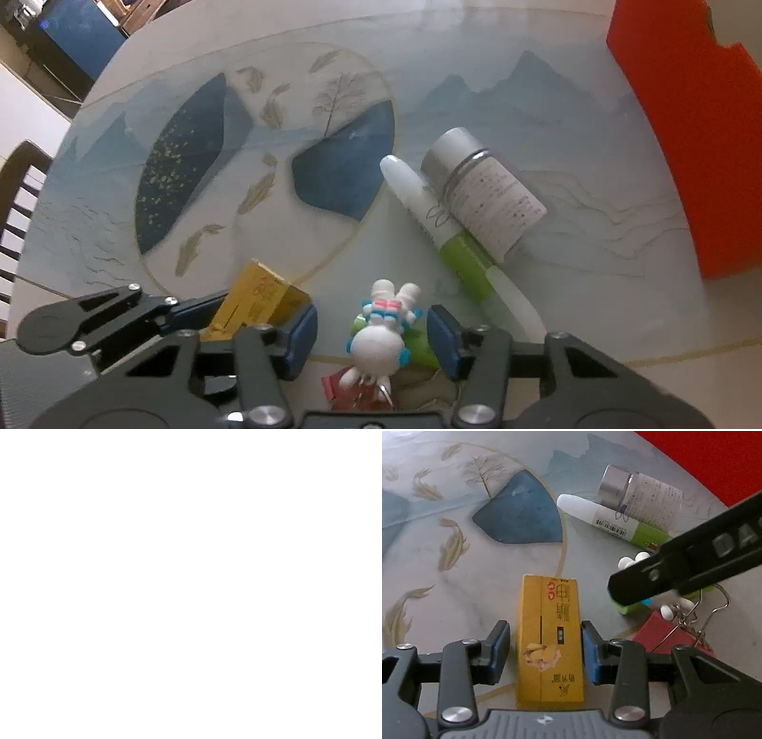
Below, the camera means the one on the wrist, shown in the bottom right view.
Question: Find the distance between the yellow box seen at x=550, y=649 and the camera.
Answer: That's 13.3 centimetres.

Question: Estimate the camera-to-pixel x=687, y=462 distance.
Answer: Looks like 31.6 centimetres.

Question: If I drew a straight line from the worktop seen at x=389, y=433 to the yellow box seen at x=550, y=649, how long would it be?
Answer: Around 30.4 centimetres, point to point.

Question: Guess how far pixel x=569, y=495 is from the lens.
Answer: Close to 22.7 centimetres.

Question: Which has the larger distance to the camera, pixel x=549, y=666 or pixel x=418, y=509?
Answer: Pixel x=418, y=509 is further away.

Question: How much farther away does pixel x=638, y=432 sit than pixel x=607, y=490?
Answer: Pixel x=638, y=432 is farther by 12.8 centimetres.

